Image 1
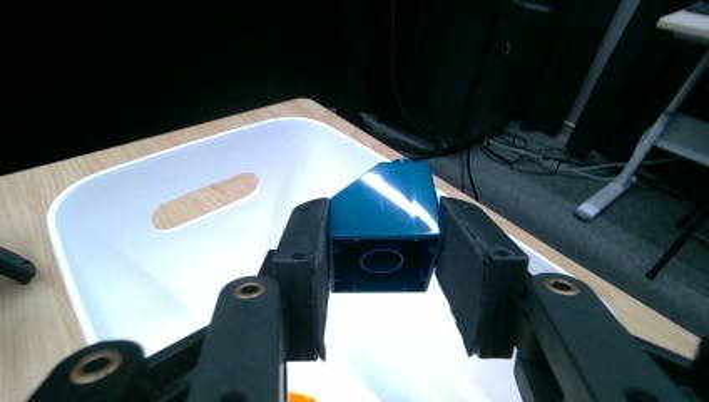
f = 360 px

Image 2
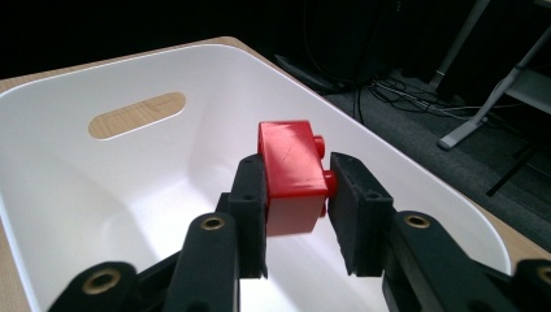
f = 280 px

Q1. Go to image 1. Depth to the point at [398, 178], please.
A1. Looks like 4.4 in.

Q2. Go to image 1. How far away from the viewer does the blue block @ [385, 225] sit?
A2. It's about 3.8 in away.

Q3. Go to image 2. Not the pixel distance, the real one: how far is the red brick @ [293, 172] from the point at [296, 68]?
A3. approx 67.5 in

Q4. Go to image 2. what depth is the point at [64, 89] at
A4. It's roughly 7.4 in from the lens.

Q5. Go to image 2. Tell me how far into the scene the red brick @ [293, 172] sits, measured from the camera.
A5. Somewhere near 3.8 in.

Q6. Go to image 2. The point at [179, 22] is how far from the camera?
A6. Roughly 47.6 in from the viewpoint.

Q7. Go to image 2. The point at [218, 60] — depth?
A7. It's roughly 10.0 in from the lens.

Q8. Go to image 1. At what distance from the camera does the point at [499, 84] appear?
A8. Its depth is about 65.1 in.

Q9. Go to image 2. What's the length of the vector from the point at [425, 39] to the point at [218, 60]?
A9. Just about 82.7 in.

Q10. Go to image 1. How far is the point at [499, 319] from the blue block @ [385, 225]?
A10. approx 1.4 in

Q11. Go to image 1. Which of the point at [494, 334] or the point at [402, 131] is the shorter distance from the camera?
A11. The point at [494, 334].

